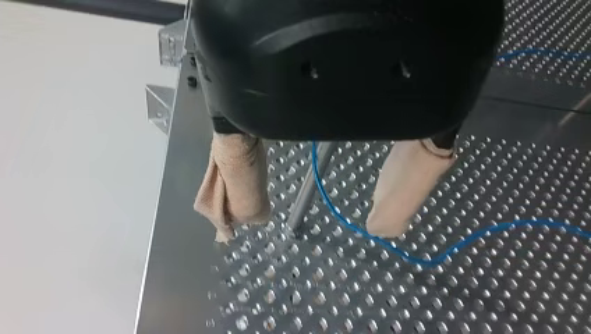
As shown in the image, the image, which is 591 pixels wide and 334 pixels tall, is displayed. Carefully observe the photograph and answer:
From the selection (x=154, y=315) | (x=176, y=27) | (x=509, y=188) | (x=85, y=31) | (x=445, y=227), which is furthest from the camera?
(x=85, y=31)

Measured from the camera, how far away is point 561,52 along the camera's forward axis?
627 millimetres

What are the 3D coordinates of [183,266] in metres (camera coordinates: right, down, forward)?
(-0.090, 0.067, 0.327)

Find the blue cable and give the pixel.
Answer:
(335, 209)

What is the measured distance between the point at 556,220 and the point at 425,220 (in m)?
0.15

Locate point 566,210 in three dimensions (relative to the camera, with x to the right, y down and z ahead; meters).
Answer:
(0.282, 0.032, 0.450)

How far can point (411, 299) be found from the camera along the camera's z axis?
14.02 inches

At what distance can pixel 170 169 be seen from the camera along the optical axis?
37.1 centimetres

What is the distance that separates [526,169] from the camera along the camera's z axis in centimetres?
47.2

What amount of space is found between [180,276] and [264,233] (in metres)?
0.07

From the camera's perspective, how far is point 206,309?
0.31 meters

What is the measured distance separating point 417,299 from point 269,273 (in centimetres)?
12.6

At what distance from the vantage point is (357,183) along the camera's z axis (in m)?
0.41

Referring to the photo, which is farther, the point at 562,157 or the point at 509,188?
the point at 562,157

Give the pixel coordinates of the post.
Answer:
(311,188)

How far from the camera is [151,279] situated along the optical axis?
31.6cm

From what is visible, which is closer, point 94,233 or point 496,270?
point 94,233

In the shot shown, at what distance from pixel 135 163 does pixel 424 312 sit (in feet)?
0.92

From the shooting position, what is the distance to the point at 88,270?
0.31m
